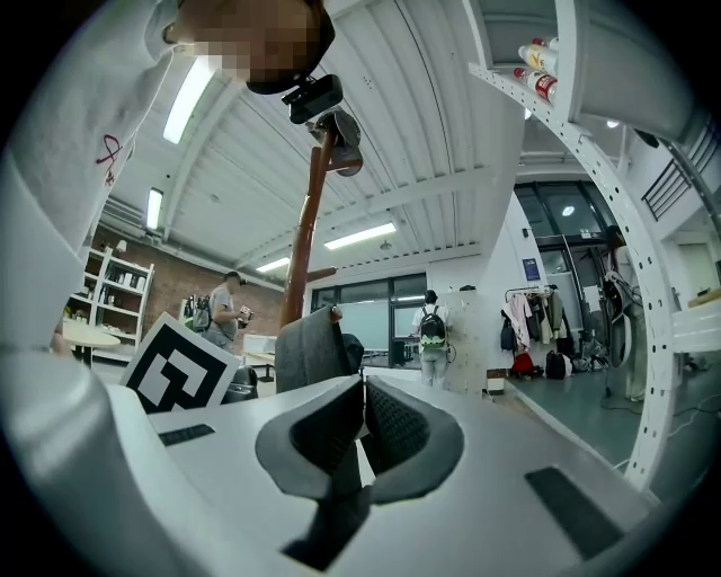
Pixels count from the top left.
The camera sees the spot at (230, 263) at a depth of 3.77 meters.
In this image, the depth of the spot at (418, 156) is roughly 1.55 meters.
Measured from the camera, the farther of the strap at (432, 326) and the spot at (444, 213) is the spot at (444, 213).
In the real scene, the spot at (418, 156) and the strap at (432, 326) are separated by 2.01 meters, point to point.
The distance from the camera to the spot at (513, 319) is 2.25 meters.
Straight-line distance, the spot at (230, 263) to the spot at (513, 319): 6.25 meters.
